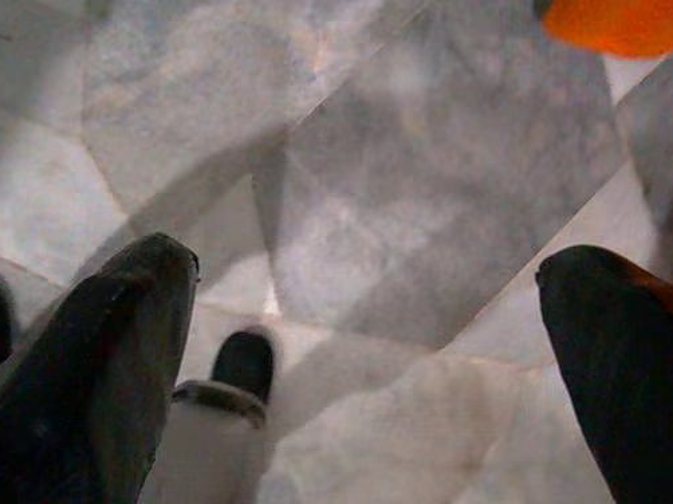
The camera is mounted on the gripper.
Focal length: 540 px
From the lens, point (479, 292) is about 654 mm away.
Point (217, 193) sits 623 mm from the camera.
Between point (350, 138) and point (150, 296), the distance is 579 mm.
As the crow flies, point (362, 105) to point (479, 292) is 263 mm.
